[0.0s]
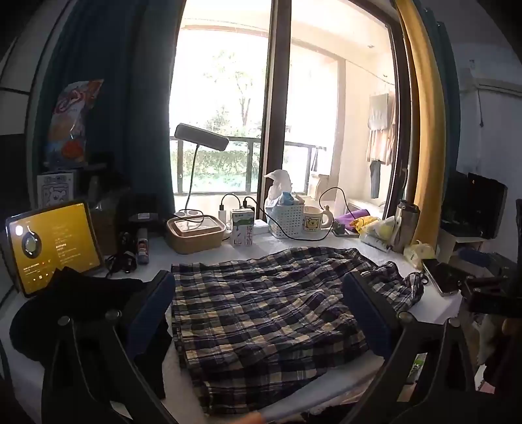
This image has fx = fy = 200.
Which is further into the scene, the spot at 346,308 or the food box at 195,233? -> The food box at 195,233.
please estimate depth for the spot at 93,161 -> Roughly 43.7 centimeters.
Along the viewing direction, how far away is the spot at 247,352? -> Roughly 21.2 centimeters.
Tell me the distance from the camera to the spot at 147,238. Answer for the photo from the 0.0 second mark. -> Roughly 46.0 centimeters.
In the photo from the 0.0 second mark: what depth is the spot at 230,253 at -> Roughly 55.1 centimeters.
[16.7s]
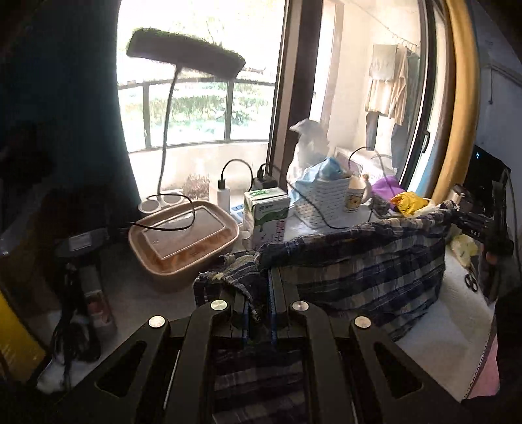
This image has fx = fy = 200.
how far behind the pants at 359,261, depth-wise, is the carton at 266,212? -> Roughly 15.0 centimeters.
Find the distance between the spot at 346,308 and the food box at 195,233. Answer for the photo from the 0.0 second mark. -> Roughly 41.2 centimeters.
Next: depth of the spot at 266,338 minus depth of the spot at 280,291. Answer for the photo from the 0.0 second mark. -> Roughly -13.9 centimeters.
